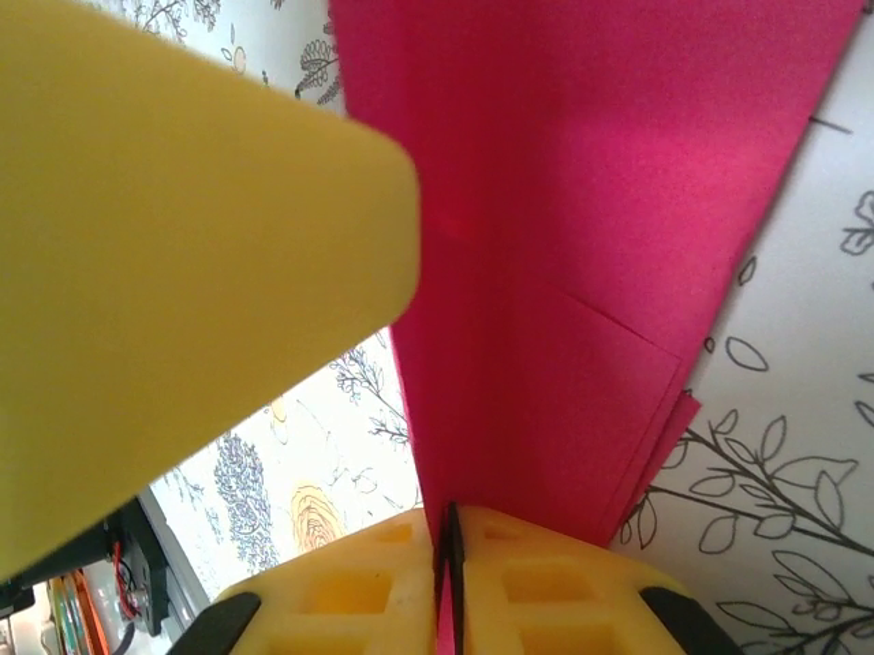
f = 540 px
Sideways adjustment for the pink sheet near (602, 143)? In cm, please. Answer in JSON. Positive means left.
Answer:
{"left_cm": -2.0}
